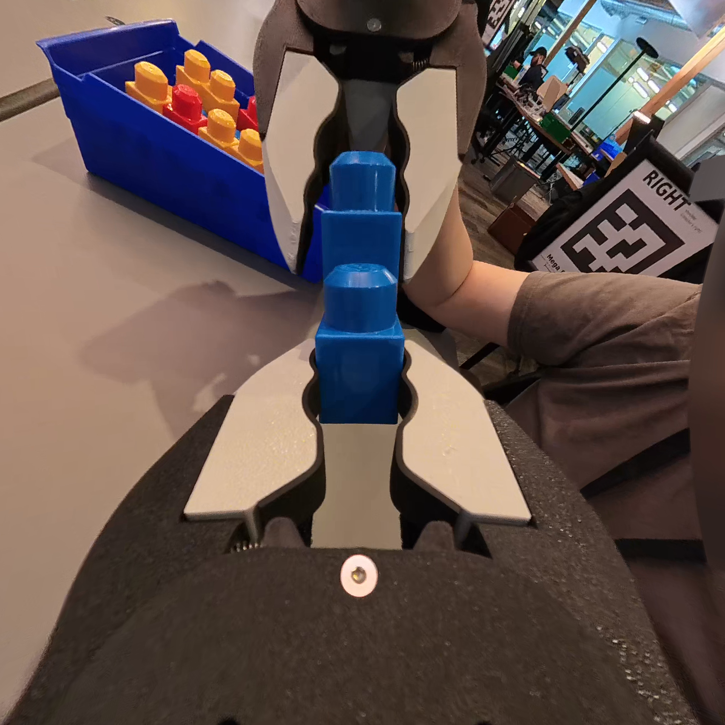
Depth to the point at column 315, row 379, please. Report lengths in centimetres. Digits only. 10.2
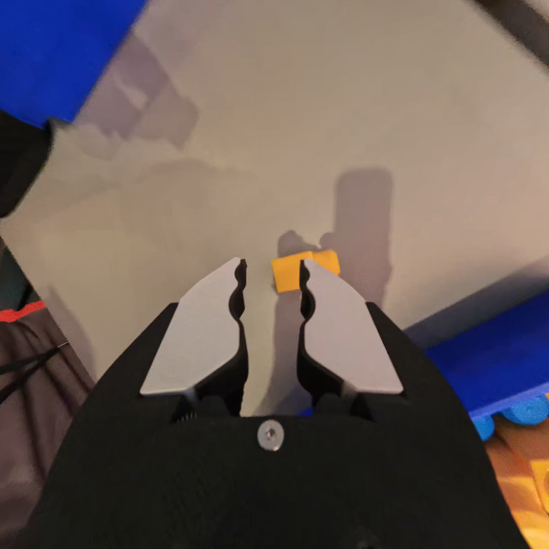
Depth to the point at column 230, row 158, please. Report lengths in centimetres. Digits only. 24.9
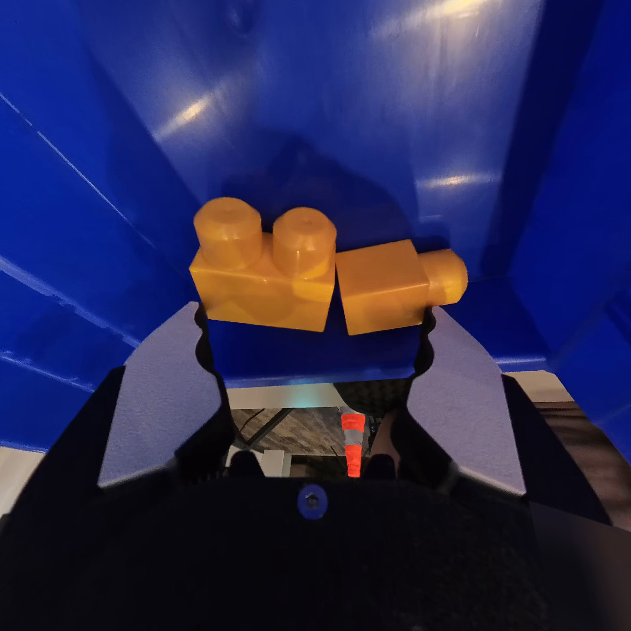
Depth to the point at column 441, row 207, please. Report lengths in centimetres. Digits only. 11.7
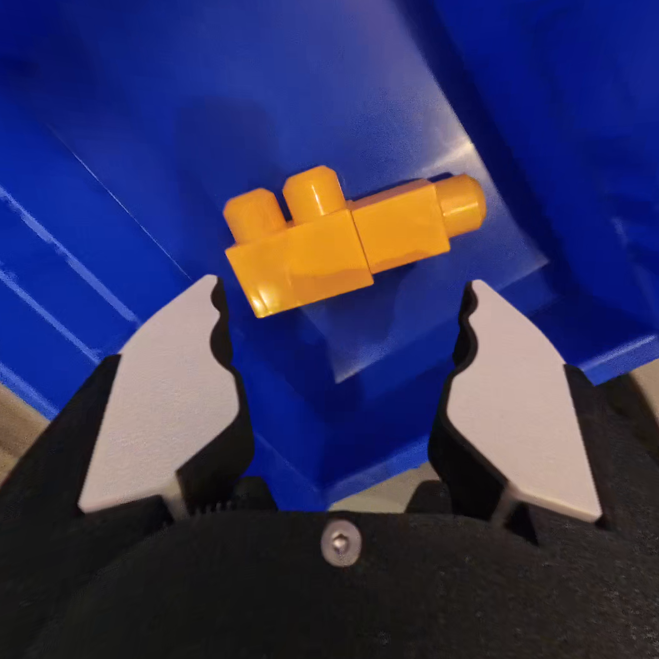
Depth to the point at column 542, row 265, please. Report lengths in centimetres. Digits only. 18.5
